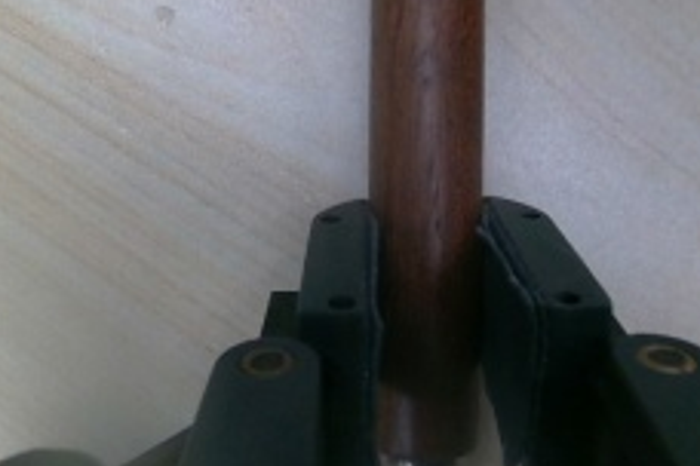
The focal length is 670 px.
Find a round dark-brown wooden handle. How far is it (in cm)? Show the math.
Position in the image: (425, 44)
Edges: (373, 154), (480, 154)
Apparent span = 480 − 373 = 107 px
Real span ≈ 1.4 cm
Depth = focal length × real span / apparent span = 670 × 1.4 / 107 = 8.8 cm
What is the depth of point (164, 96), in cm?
11.4
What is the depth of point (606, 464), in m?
0.07
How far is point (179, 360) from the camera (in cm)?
11.3
